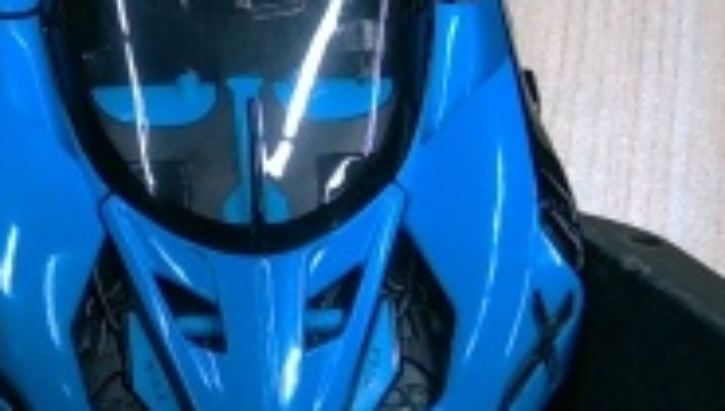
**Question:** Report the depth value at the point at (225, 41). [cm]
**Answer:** 8.4 cm

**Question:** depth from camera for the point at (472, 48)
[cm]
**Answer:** 9.1 cm

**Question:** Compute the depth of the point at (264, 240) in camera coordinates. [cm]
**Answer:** 7.8 cm

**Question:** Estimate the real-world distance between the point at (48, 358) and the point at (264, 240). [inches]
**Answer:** 0.9 in

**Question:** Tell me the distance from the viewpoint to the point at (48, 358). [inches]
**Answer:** 2.8 in

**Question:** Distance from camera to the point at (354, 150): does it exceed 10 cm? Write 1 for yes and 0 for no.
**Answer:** 0

